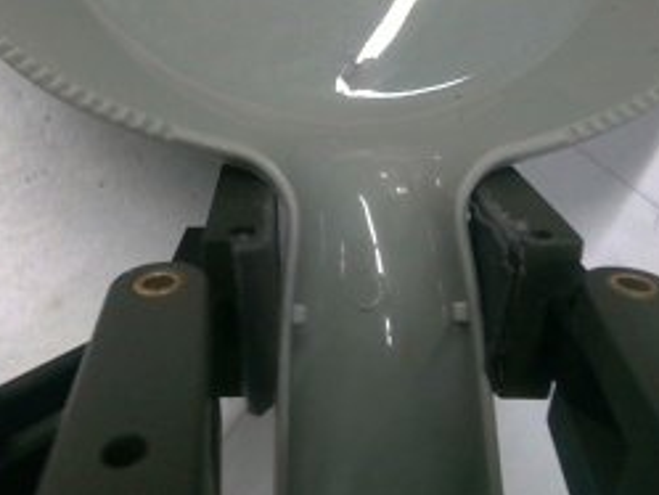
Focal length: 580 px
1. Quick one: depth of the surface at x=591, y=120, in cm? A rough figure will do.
About 10 centimetres.
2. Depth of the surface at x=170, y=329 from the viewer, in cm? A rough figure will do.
That's 7 centimetres.
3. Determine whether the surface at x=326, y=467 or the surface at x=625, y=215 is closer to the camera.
Looks like the surface at x=326, y=467.
